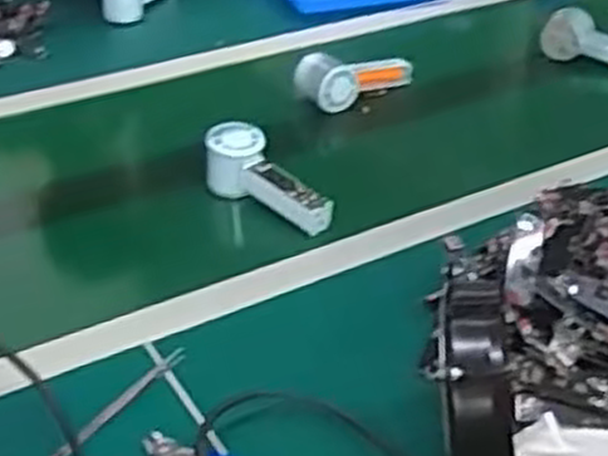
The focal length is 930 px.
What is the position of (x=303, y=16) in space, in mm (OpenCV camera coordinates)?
(-1, -303, 1329)

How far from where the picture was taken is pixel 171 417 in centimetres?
68.1

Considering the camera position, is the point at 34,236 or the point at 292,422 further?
the point at 34,236

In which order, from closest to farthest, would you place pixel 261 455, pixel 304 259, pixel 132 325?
pixel 261 455 → pixel 132 325 → pixel 304 259

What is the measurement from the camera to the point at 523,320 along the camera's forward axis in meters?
0.73

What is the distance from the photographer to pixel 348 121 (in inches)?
43.56

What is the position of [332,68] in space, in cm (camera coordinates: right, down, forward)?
(3.3, -18.7, 108.7)

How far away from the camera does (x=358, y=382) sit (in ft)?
2.56

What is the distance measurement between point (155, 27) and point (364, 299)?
65.7cm

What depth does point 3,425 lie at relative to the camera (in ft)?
2.22

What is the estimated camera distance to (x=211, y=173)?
935 mm

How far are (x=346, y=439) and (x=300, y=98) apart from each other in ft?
1.78

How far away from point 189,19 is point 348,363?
71.8 centimetres

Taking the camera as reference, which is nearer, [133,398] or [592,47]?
[133,398]

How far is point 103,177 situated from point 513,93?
0.53m

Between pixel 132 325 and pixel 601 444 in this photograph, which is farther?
pixel 132 325

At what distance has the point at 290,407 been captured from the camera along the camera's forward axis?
0.69m

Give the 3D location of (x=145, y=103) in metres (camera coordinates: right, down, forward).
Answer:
(-0.203, -0.159, 1.186)

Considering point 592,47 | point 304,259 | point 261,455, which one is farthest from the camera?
point 592,47

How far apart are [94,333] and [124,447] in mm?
137

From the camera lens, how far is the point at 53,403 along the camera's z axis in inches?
27.37

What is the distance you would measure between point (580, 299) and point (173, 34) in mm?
764

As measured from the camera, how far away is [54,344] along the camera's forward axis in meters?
0.76
